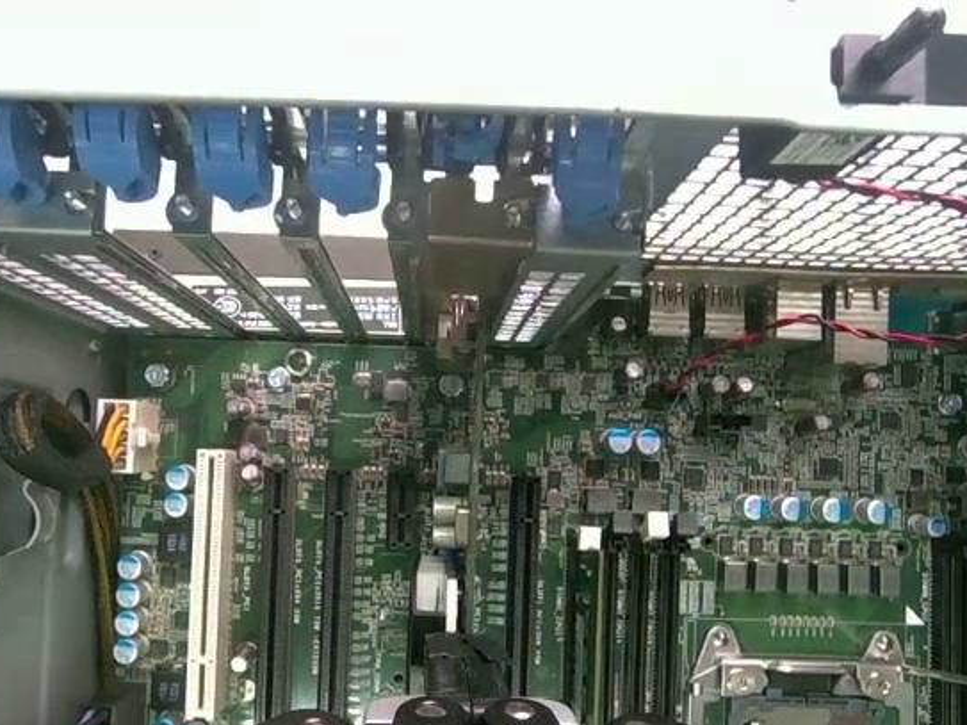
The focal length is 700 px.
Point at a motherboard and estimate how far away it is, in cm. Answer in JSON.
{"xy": [706, 547], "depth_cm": 23.5}
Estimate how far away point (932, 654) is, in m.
0.234
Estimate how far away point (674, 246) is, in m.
0.186
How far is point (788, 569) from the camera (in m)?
0.230
